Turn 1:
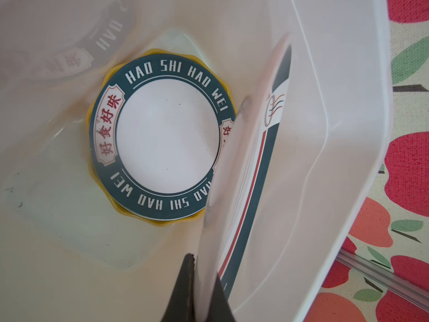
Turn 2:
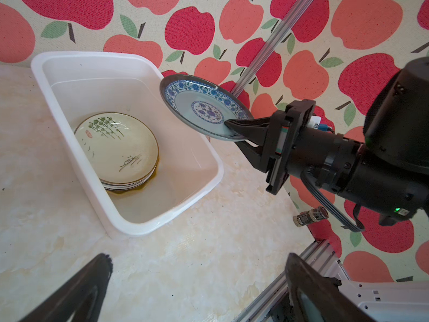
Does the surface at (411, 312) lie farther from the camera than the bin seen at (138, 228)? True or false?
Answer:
true
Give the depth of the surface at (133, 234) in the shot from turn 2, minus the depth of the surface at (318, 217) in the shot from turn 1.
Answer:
4.8 cm
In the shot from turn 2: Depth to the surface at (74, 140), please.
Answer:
around 23.7 cm
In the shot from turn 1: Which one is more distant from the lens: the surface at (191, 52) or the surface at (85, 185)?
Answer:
the surface at (191, 52)
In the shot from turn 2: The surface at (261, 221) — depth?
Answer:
around 61.0 cm
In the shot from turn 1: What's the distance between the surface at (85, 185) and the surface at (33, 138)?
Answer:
around 6.6 cm
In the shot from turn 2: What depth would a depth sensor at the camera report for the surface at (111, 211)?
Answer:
around 22.1 cm
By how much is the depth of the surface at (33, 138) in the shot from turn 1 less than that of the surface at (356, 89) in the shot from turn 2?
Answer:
46.4 cm
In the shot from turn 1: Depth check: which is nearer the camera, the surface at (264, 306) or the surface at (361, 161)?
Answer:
the surface at (264, 306)
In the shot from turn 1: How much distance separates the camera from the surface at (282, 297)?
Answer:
around 15.3 cm
